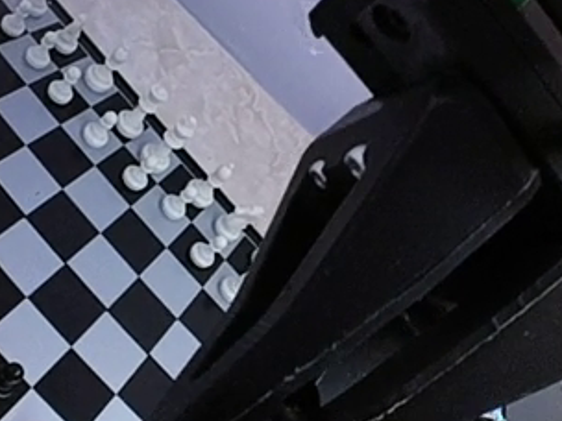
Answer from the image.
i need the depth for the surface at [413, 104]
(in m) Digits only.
0.097

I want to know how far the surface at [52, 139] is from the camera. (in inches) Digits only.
13.9

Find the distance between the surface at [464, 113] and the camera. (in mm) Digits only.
90

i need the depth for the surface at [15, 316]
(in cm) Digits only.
28.3

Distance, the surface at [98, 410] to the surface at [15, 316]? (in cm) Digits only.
5.9

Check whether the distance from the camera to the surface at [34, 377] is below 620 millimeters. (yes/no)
yes

